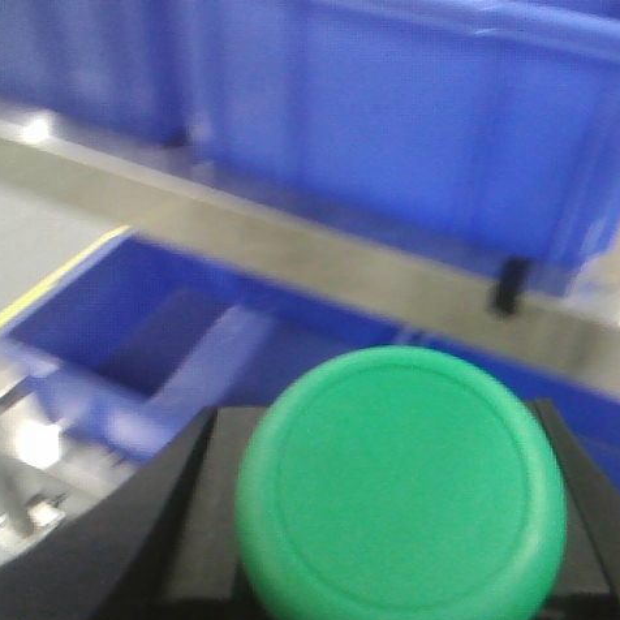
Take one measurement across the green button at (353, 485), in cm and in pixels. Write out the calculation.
True span ≈ 4.2 cm
Edges: (237, 485), (563, 485)
Span in pixels = 563 - 237 = 326 px
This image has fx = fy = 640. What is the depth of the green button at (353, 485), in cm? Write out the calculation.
Depth = focal length * true span / span in pixels = 640 * 4.2 / 326 = 8.2 cm
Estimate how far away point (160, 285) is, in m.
1.093
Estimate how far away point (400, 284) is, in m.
0.433
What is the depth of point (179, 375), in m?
1.007
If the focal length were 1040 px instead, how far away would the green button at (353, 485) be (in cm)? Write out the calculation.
Depth = focal length * true span / span in pixels = 1040 * 4.2 / 326 = 13.4 cm
